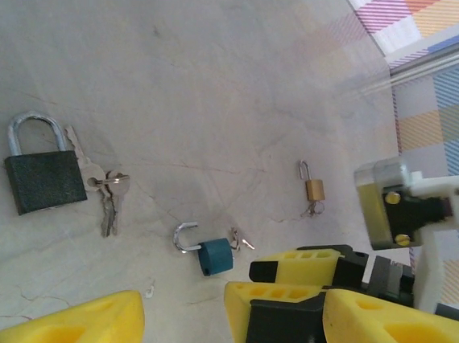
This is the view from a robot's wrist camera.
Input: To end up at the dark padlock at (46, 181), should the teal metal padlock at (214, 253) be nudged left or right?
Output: Left
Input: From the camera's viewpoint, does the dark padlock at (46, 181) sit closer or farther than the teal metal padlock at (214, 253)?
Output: Closer
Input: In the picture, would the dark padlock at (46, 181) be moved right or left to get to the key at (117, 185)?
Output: Right
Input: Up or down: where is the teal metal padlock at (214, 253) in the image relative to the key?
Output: Down
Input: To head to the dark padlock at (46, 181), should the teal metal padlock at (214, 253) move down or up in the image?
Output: Up
